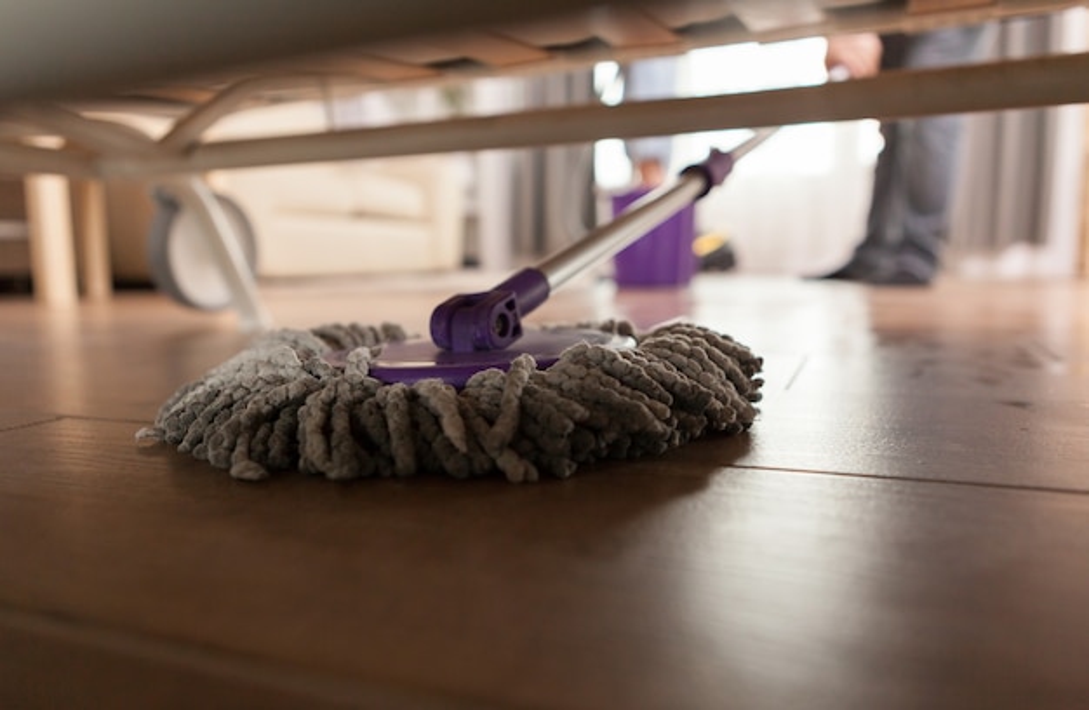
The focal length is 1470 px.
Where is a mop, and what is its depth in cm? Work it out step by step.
Position in the image: (475, 381)
Edges: (141, 439), (741, 345)
Span in pixels = √((741 − 141)² + (439 − 345)²) = 607 px
True span ≈ 38.2 cm
Depth = focal length × true span / span in pixels = 1470 × 38.2 / 607 = 92.5 cm
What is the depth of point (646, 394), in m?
0.93
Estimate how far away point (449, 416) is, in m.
0.88
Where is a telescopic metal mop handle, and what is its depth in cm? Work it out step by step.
Position in the image: (574, 258)
Edges: (439, 345), (776, 129)
Span in pixels = √((776 − 439)² + (345 − 129)²) = 400 px
True span ≈ 31.2 cm
Depth = focal length × true span / span in pixels = 1470 × 31.2 / 400 = 114.7 cm
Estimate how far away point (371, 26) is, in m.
0.63
